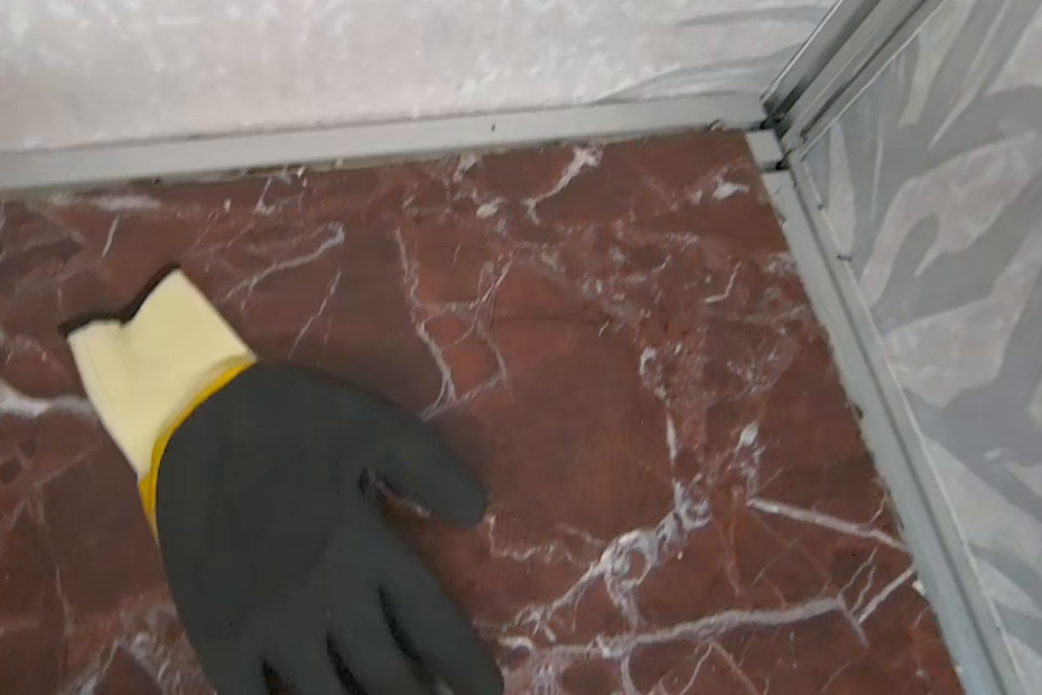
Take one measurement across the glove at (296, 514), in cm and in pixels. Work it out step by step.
Real span ≈ 12.4 cm
Opposite edges: (168, 581), (440, 440)
Span in pixels = √((440 - 168)² + (581 - 440)²) = 306 px
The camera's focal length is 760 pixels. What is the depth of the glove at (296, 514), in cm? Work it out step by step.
Distance from the camera = focal length × real span / span in pixels = 760 × 12.4 / 306 = 30.8 cm
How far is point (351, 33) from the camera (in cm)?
40.1
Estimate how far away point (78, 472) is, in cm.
34.5
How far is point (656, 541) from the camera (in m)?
0.37
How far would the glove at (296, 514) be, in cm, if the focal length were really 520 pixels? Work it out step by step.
Distance from the camera = focal length × real span / span in pixels = 520 × 12.4 / 306 = 21.1 cm
